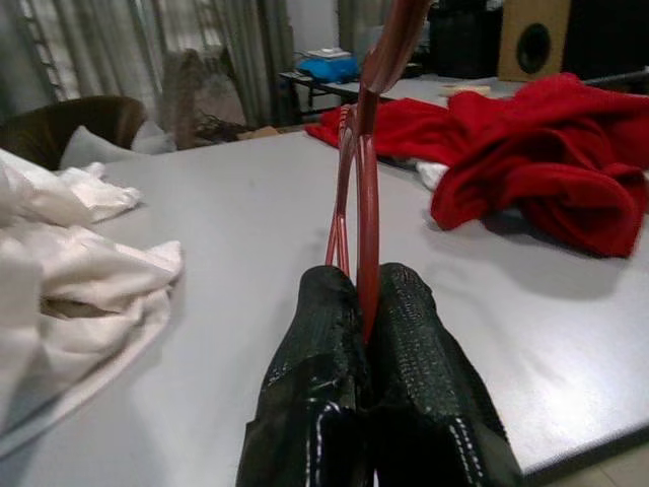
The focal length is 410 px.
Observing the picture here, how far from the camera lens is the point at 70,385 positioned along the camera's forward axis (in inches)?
8.16

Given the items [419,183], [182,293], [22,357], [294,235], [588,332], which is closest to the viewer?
[22,357]

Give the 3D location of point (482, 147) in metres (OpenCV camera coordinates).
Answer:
(0.125, -0.074, 0.316)

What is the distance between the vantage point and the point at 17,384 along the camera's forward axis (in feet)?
0.603

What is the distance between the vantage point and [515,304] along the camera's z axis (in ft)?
0.808

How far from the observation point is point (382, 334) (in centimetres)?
6.9

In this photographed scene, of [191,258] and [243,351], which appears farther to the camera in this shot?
[191,258]

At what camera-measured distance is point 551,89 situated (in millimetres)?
311

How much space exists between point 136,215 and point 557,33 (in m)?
0.912

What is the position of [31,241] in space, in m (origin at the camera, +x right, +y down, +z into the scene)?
(-0.162, -0.001, 0.228)

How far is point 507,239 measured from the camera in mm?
314

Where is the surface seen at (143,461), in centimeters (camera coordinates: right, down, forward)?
(-7.7, 9.4, 17.7)

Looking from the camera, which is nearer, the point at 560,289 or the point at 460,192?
the point at 560,289

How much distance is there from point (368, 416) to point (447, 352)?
1.5 cm

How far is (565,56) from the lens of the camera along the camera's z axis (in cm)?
85.6

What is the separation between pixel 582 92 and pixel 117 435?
1.230 feet

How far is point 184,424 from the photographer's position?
19.2 centimetres

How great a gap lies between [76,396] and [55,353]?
0.025m

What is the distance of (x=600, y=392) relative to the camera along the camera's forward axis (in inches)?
7.29

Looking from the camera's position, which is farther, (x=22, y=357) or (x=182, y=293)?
(x=182, y=293)

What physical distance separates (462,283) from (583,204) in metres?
0.095

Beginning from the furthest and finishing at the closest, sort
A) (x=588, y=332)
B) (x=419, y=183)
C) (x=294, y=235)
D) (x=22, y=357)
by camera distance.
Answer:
(x=419, y=183)
(x=294, y=235)
(x=588, y=332)
(x=22, y=357)

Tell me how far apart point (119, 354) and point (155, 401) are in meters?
0.044
